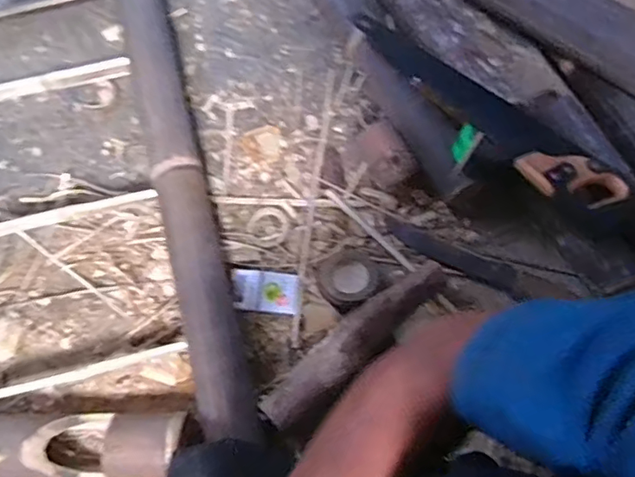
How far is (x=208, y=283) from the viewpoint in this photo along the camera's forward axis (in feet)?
2.13

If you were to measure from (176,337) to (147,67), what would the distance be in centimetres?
38.2

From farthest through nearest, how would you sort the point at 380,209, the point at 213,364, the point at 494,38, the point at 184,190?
the point at 494,38
the point at 380,209
the point at 184,190
the point at 213,364

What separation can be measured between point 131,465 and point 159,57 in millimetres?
560

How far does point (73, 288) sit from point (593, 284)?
70.0 centimetres

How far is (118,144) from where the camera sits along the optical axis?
802 millimetres

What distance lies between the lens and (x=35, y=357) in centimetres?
68.7

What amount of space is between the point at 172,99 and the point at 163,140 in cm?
7.3

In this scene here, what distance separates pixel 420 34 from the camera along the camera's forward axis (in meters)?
0.81

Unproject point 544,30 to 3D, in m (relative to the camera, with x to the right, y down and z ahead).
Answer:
(0.301, -0.276, 0.738)

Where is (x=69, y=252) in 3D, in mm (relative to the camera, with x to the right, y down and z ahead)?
(-357, 20, 740)

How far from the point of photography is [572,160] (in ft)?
2.32

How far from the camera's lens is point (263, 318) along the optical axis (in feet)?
2.35

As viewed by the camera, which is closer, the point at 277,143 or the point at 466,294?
the point at 466,294

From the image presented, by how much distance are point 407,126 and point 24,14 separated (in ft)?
2.21

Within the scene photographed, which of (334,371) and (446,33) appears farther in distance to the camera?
(446,33)

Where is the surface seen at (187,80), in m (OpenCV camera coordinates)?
(-0.206, -0.248, 0.835)

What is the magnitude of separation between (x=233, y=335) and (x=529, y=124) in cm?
48.3

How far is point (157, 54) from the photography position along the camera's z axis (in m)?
0.78

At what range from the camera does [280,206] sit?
30.42 inches

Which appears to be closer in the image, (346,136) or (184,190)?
(184,190)

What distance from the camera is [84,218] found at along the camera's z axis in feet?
2.47

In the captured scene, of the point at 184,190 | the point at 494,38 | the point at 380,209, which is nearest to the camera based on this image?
the point at 184,190
